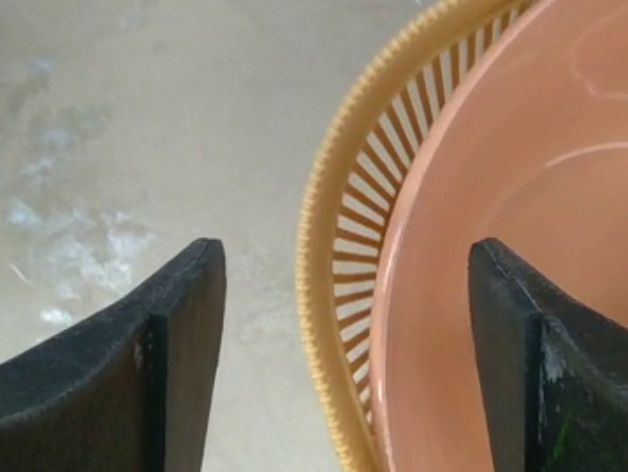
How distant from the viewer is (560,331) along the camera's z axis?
9.5 cm

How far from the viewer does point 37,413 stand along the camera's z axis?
7.1 centimetres

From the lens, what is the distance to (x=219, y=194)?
19.62 inches

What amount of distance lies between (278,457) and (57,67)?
11.70 inches

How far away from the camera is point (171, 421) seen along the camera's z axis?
0.350 feet

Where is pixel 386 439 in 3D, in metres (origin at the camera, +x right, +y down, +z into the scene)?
(0.016, 0.045, 0.172)

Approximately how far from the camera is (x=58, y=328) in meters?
0.513

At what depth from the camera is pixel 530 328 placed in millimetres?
98

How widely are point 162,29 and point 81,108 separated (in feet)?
0.251

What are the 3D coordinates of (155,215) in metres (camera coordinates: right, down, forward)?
(-0.103, -0.014, 0.505)

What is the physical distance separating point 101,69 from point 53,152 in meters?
0.064

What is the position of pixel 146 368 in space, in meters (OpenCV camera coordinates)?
(-0.020, 0.016, 0.095)

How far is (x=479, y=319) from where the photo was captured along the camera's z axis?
0.136m

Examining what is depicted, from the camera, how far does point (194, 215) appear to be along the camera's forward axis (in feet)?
1.642

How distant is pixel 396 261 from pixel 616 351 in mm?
84

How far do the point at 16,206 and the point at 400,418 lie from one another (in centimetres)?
41.4

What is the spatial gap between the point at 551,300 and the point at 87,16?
48.1 cm

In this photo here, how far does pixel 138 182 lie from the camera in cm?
50.8
